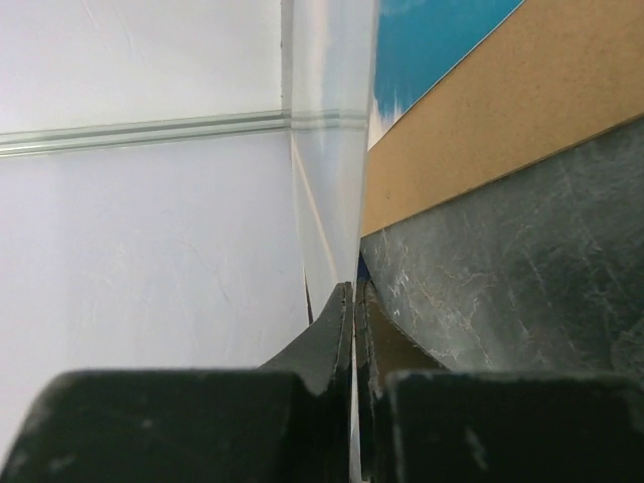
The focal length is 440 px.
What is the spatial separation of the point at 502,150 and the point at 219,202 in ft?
2.409

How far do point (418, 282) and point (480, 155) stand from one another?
8.8cm

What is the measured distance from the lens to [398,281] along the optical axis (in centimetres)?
21.8

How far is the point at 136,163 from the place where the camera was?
807mm

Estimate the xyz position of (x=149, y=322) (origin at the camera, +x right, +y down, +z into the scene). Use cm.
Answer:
(-28.1, 13.3, 73.9)

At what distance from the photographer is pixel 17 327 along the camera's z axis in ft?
2.370

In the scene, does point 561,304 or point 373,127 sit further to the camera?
point 373,127

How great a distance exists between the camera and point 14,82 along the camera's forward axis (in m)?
0.663

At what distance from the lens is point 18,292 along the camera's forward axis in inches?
28.98

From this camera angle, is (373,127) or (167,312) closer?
(373,127)

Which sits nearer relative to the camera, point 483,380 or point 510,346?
point 483,380

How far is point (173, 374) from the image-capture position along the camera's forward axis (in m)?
0.035

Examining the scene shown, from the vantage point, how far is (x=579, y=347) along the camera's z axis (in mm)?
91

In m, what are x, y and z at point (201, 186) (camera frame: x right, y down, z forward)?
(-0.214, -0.099, 0.806)

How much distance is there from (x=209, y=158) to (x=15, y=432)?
522 millimetres

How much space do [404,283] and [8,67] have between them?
26.95 inches

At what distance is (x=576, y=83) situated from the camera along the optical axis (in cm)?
7.5

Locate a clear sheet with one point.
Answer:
[333, 181]
